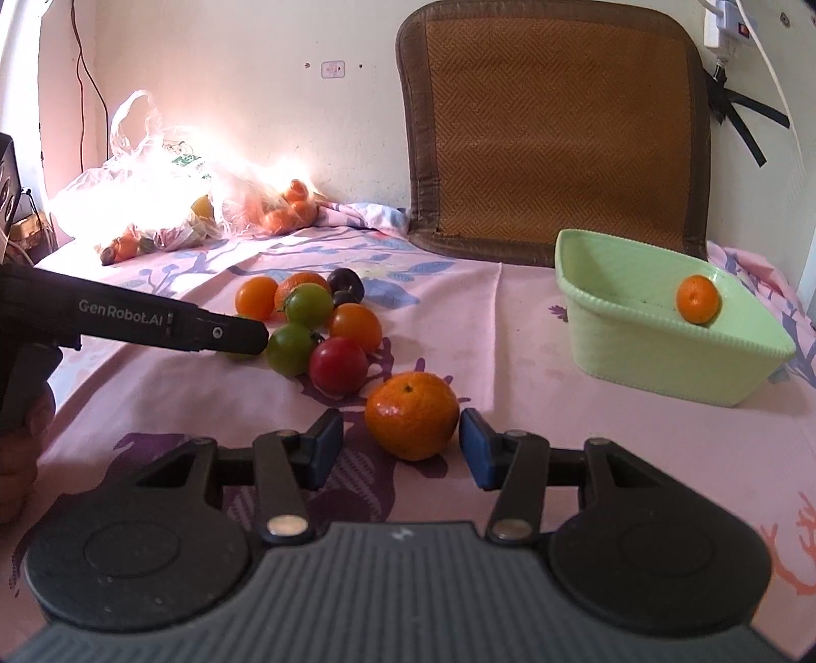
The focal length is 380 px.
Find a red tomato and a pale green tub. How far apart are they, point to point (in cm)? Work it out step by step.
Red tomato: pixel (337, 365), depth ≈ 18.1 cm
Pale green tub: pixel (637, 346), depth ≈ 17.2 cm
Offset in the image plane ≈ 15.5 cm
Depth offset = 18.1 - 17.2 = 0.9 cm
Distance = √(offset in the image plane² + depth offset²) = √(15.5² + 0.9²) = 15.5 cm
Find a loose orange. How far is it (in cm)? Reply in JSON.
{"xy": [411, 422], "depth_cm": 13.9}
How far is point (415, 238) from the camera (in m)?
0.425
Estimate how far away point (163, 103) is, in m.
0.477
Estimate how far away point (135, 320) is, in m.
0.110
